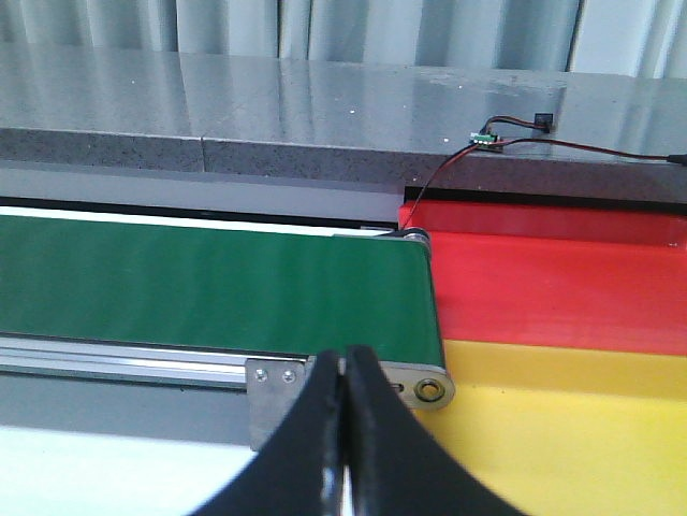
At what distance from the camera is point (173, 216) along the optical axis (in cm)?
62.4

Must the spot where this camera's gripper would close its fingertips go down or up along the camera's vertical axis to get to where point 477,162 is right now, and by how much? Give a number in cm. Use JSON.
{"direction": "up", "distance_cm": 11.7}

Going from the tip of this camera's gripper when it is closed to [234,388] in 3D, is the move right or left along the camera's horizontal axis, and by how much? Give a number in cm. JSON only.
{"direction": "left", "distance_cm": 6.4}

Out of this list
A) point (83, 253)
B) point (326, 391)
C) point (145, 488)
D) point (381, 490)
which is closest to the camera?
point (381, 490)

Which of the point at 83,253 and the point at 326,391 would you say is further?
the point at 83,253

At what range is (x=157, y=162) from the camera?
1.906ft

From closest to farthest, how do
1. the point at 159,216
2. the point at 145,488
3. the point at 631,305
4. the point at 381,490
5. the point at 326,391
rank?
the point at 381,490 → the point at 326,391 → the point at 145,488 → the point at 631,305 → the point at 159,216

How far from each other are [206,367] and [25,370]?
0.11m

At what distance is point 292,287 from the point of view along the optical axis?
354mm

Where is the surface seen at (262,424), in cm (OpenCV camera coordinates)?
(-4.5, 10.3, 30.8)

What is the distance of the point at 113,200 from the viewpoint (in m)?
0.62

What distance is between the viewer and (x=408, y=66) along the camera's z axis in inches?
41.76

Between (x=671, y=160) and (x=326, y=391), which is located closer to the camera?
(x=326, y=391)

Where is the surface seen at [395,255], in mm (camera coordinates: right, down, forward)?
(42, 7, 399)

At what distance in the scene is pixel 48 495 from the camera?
0.949ft

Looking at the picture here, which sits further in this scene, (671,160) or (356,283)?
(671,160)

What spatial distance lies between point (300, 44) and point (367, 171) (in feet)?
2.13

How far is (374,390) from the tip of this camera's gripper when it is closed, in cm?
2.5

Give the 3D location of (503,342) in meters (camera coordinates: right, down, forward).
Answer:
(0.114, 0.067, 0.369)

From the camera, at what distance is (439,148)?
56.1 cm

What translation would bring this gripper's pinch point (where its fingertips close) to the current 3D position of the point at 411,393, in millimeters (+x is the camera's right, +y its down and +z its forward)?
(36, 49, 173)

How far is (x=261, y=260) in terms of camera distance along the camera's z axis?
385mm

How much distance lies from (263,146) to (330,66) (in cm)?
51.8

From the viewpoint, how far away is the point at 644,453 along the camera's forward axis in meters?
0.32

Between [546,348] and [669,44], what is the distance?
39.31 inches

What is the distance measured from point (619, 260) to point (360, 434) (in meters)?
0.54

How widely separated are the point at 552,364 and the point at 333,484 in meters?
0.34
